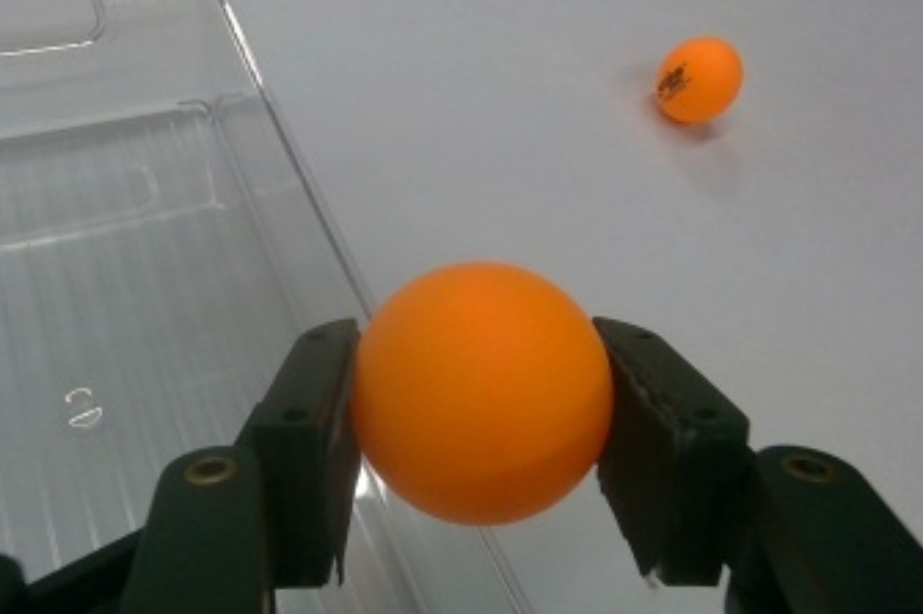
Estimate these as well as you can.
In this image, is the loose orange ball at pixel (x=698, y=78) narrower than 2in? Reply YES or NO. YES
Report the depth value at the loose orange ball at pixel (x=698, y=78). A rough figure will do. ~11in
What's the range from the camera to the held orange ball at pixel (x=480, y=395)? A rough figure will do. ~3in
